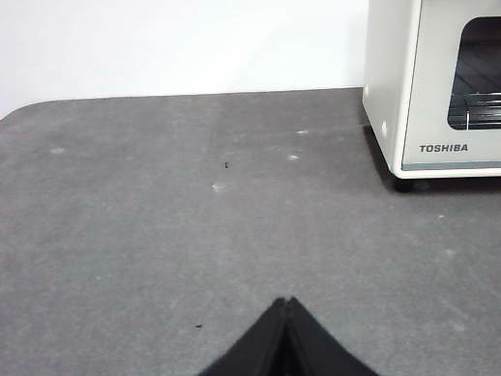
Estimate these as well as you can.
- To center the oven at x=433, y=88 on the gripper's axis, what sideways and vertical motion is required? A rough figure will do.
- 117 millimetres right, then 49 millimetres up
- Give the along-axis distance from the fingertip plane to the oven at x=433, y=88. A rough figure will do.
- 263 millimetres
